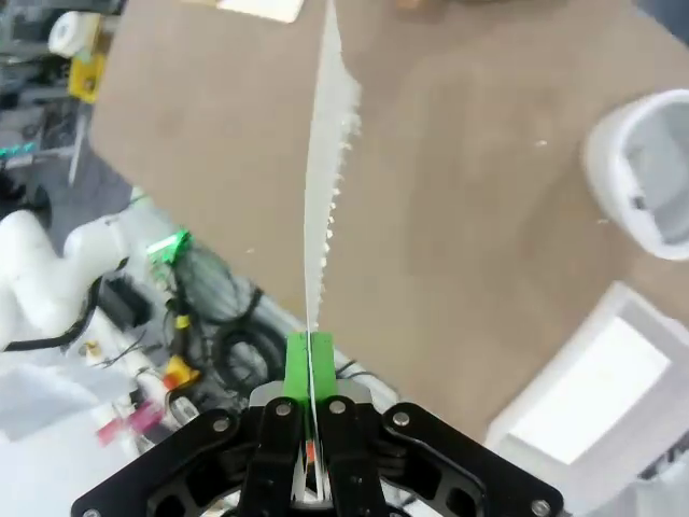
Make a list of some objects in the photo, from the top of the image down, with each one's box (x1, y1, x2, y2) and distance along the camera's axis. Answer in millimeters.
white tape roll: [48, 12, 92, 58]; 1244 mm
yellow plastic part: [68, 54, 107, 103]; 1578 mm
white plastic bin: [486, 283, 689, 516]; 418 mm
yellow plastic part: [175, 315, 191, 330]; 821 mm
yellow plastic part: [165, 355, 200, 387]; 908 mm

